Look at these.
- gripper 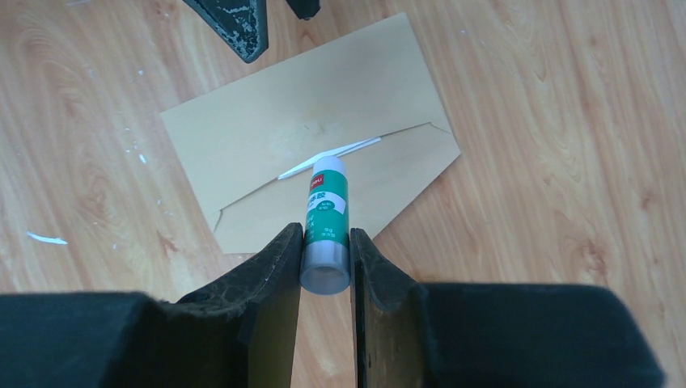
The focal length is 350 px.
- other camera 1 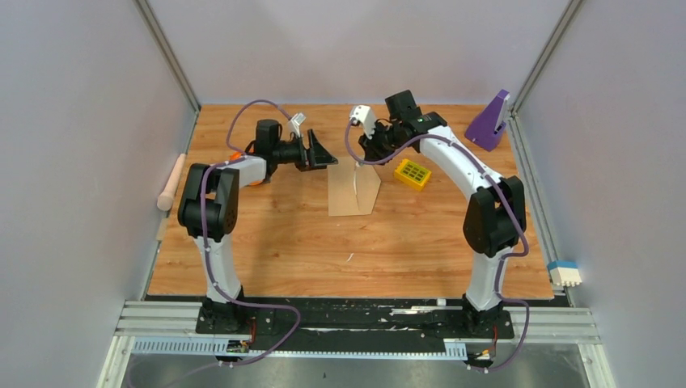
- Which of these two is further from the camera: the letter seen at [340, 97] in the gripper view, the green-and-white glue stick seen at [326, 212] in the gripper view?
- the letter
